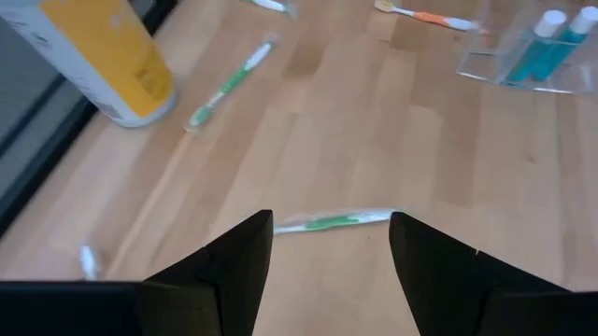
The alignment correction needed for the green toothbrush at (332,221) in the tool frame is 2.3 centimetres to the right and 11.6 centimetres down.
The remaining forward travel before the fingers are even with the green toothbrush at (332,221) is 20.8 centimetres.
